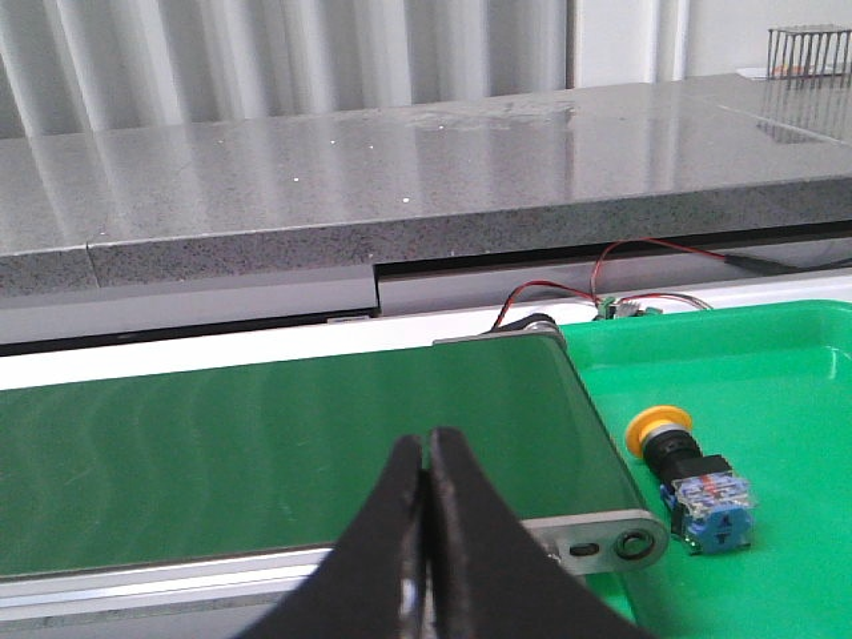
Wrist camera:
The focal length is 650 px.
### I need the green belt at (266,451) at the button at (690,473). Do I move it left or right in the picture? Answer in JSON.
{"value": "right"}

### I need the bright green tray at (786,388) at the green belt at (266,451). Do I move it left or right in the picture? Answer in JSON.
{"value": "left"}

